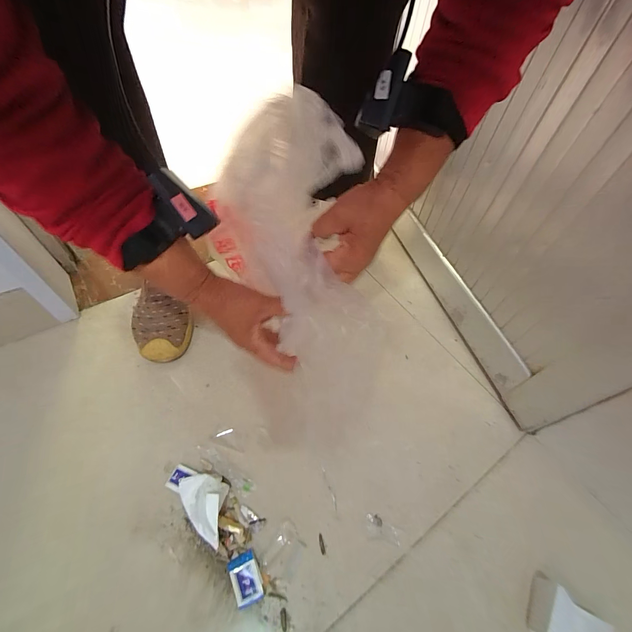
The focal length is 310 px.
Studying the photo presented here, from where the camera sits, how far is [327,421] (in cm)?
47.9

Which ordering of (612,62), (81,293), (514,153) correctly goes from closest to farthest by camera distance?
(612,62) < (514,153) < (81,293)

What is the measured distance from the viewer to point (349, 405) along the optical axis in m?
0.50

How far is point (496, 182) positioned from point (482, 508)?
46.8cm

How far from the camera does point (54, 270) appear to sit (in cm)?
54.7

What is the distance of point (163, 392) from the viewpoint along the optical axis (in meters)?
0.47

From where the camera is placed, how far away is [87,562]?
1.200 feet

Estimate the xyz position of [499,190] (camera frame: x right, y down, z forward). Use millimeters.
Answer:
(271, -186, 453)

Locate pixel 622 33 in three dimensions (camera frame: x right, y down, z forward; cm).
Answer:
(29.0, -26.7, 28.9)

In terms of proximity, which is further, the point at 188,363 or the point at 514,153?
the point at 188,363

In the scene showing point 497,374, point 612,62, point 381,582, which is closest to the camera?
point 612,62

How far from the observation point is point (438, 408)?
1.650 ft

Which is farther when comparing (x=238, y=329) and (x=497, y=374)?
(x=497, y=374)

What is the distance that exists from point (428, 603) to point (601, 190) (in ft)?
1.65

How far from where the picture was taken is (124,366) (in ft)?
1.63

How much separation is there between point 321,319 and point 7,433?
19.57 inches

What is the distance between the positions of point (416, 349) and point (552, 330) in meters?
0.20

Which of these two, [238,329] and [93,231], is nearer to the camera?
[93,231]

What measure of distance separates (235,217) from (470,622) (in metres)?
0.55

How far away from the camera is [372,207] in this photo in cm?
30.3

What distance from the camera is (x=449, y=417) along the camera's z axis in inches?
19.56

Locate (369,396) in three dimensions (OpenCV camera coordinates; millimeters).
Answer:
(89, 134, 508)

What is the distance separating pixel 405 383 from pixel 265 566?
0.33 m
